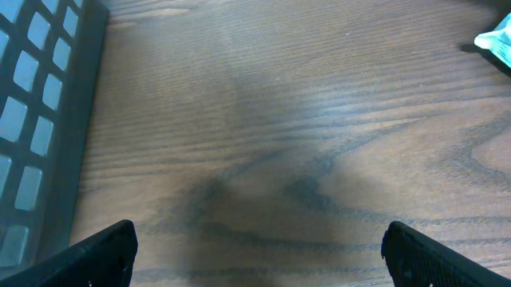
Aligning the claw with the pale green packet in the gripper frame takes 0.192 m to the right and 0.056 m up.
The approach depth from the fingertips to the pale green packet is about 0.152 m.
